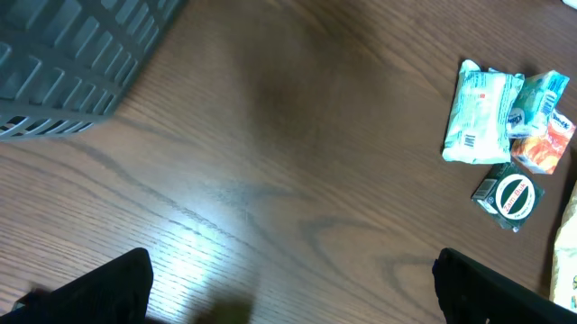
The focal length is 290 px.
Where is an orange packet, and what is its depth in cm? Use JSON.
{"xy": [537, 151], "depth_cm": 35.4}
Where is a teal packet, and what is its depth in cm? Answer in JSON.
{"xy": [544, 88], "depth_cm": 33.0}
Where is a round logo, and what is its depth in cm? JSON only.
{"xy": [516, 190], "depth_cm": 35.7}
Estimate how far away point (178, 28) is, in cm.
31.6
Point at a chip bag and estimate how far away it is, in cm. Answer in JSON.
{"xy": [478, 145], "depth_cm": 34.4}
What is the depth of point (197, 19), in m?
0.320
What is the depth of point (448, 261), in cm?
8.6
